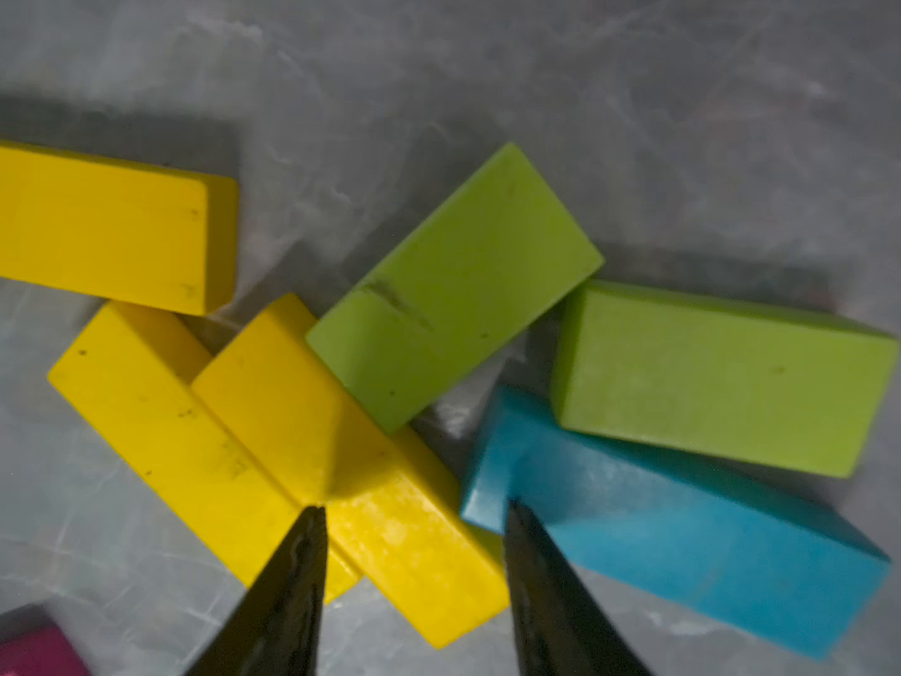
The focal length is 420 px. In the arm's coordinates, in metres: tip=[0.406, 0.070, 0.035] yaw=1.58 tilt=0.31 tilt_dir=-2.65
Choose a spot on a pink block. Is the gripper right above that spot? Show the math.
Pink block: at (41, 653)
Going straight down, the gripper lands at: (405, 509)
Offset right in the picture ≈ -0.122 m
Offset up in the picture ≈ -0.070 m
Picture right, in the arm's axes = (cos(yaw), sin(yaw)) = (cos(1.58), sin(1.58)) = (-0.009, 1.000)
Picture up, in the arm's axes = (-sin(yaw), cos(yaw)) = (-1.000, -0.009)
Move = offset right * picture right + offset up * picture up = -0.122 * (-0.009, 1.000) + (-0.070) * (-1.000, -0.009) = (0.071, -0.121) m
Target = tip + move = (0.406, 0.070) + (0.071, -0.121) = (0.477, -0.051) m
Length of the move = sqrt(0.071^2 + (-0.121)^2) = 0.140 m
Lined up (within 0.02 m)? 0.140 >= 0.02, so no
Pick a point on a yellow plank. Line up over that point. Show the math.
Yellow plank: at (129, 364)
Going straight down, the gripper lands at: (405, 509)
Offset right in the picture ≈ -0.071 m
Offset up in the picture ≈ 0.030 m
Picture right, in the arm's axes = (cos(yaw), sin(yaw)) = (cos(1.58), sin(1.58)) = (-0.009, 1.000)
Picture up, in the arm's axes = (-sin(yaw), cos(yaw)) = (-1.000, -0.009)
Move = offset right * picture right + offset up * picture up = -0.071 * (-0.009, 1.000) + 0.030 * (-1.000, -0.009) = (-0.029, -0.071) m
Target = tip + move = (0.406, 0.070) + (-0.029, -0.071) = (0.377, -0.001) m
Length of the move = sqrt((-0.029)^2 + (-0.071)^2) = 0.077 m
Lined up already (within 0.02 m)? 0.077 >= 0.02, so no
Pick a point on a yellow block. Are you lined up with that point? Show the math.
Yellow block: at (121, 230)
Going straight down, the gripper lands at: (405, 509)
Offset right in the picture ≈ -0.067 m
Offset up in the picture ≈ 0.061 m
Picture right, in the arm's axes = (cos(yaw), sin(yaw)) = (cos(1.58), sin(1.58)) = (-0.009, 1.000)
Picture up, in the arm's axes = (-sin(yaw), cos(yaw)) = (-1.000, -0.009)
Move = offset right * picture right + offset up * picture up = -0.067 * (-0.009, 1.000) + 0.061 * (-1.000, -0.009) = (-0.060, -0.068) m
Target = tip + move = (0.406, 0.070) + (-0.060, -0.068) = (0.346, 0.002) m
Length of the move = sqrt((-0.060)^2 + (-0.068)^2) = 0.091 m
Lined up (within 0.02 m)? 0.091 >= 0.02, so no
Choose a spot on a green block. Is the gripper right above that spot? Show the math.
Green block: at (495, 256)
Going straight down, the gripper lands at: (405, 509)
Offset right in the picture ≈ 0.019 m
Offset up in the picture ≈ 0.057 m
Picture right, in the arm's axes = (cos(yaw), sin(yaw)) = (cos(1.58), sin(1.58)) = (-0.009, 1.000)
Picture up, in the arm's axes = (-sin(yaw), cos(yaw)) = (-1.000, -0.009)
Move = offset right * picture right + offset up * picture up = 0.019 * (-0.009, 1.000) + 0.057 * (-1.000, -0.009) = (-0.057, 0.018) m
Target = tip + move = (0.406, 0.070) + (-0.057, 0.018) = (0.349, 0.088) m
Length of the move = sqrt((-0.057)^2 + 0.018^2) = 0.060 m
Lined up (within 0.02 m)? 0.060 >= 0.02, so no
